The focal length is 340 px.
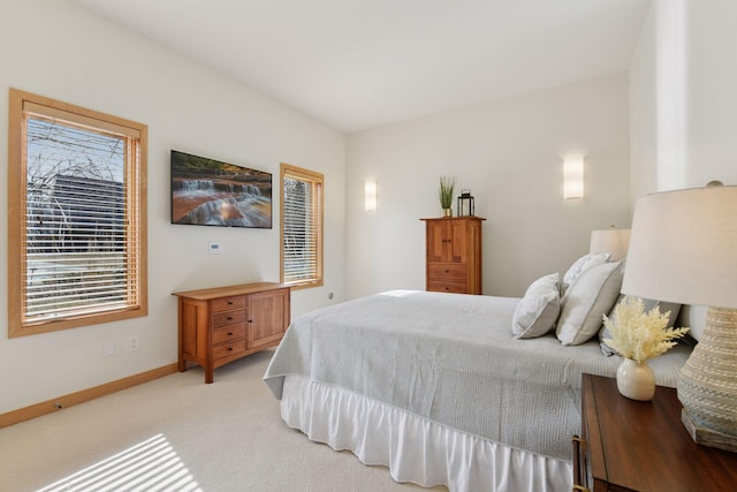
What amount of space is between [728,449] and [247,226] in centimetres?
373

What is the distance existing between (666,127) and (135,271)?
402cm

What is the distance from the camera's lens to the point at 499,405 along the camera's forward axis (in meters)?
1.48

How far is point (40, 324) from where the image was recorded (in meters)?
2.31

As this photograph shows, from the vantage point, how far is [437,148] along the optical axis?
4523 millimetres

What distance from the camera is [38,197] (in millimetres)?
2338

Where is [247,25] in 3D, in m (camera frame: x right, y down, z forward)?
(-0.97, -1.76, 2.72)

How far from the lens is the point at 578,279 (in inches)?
70.4

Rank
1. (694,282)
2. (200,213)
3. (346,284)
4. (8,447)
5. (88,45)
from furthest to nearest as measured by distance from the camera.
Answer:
(346,284)
(200,213)
(88,45)
(8,447)
(694,282)

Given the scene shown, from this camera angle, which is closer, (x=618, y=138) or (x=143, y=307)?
(x=143, y=307)

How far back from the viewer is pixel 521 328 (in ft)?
5.48

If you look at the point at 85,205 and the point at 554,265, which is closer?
the point at 85,205

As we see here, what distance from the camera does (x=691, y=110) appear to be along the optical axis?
1.69 m

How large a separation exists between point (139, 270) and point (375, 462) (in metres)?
2.42

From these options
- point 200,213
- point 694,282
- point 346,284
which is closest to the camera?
point 694,282

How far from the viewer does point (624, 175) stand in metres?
3.47

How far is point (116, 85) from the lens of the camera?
271 centimetres

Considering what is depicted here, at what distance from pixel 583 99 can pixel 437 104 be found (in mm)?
1578

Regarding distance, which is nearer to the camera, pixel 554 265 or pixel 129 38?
pixel 129 38

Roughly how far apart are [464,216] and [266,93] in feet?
8.96

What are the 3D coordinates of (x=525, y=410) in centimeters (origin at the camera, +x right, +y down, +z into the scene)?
(66, 69, 142)

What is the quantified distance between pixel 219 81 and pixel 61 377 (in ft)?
9.54

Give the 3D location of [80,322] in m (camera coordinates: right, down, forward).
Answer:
(-2.12, 0.56, 2.49)
